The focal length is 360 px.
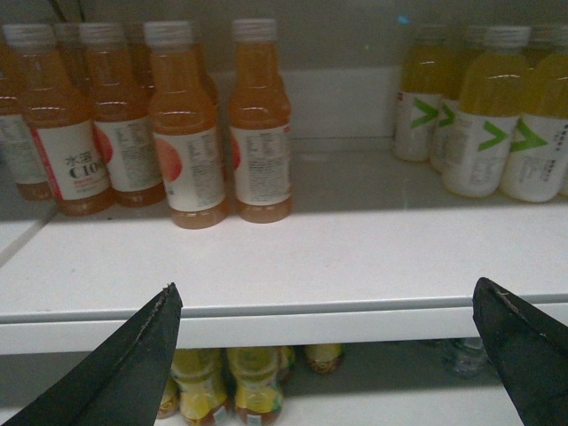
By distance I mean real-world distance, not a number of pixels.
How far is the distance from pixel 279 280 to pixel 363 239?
105 millimetres

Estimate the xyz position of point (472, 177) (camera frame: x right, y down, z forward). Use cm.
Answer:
(20.8, -5.4, 41.6)

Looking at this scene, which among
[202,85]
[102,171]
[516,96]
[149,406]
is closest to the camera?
[149,406]

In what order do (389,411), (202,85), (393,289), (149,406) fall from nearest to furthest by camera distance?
(149,406) < (393,289) < (202,85) < (389,411)

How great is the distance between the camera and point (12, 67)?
37.5 centimetres

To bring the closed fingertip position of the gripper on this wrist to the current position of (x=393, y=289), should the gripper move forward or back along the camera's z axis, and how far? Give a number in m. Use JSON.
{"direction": "forward", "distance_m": 0.198}

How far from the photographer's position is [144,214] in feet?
1.346

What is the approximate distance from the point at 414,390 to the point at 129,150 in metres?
0.511

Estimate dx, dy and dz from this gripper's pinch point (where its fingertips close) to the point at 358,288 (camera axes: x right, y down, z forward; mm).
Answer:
(45, 33, 200)

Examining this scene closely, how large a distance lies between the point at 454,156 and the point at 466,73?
0.304 ft

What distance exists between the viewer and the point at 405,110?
0.499 m

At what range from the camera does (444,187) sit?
0.460m

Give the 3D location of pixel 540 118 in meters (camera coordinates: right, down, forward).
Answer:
(0.262, -0.113, 0.377)

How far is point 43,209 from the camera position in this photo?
1.357ft

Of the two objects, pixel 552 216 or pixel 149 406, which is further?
pixel 552 216

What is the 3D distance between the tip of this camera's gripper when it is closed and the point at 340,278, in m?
0.215

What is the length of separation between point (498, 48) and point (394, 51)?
6.55 inches

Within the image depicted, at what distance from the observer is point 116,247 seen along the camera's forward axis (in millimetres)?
357

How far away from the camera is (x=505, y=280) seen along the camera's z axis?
0.308 meters

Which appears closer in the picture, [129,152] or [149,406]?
[149,406]

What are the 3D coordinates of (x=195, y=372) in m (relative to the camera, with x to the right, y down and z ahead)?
(-0.114, 0.172, 0.407)

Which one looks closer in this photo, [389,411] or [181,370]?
[181,370]

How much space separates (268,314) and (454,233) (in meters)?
0.215

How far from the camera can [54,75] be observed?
1.140 ft

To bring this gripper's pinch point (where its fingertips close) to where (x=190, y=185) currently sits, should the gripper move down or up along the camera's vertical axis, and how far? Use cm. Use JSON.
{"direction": "up", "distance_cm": 6.0}

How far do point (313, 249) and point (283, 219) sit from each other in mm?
65

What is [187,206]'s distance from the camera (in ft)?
1.203
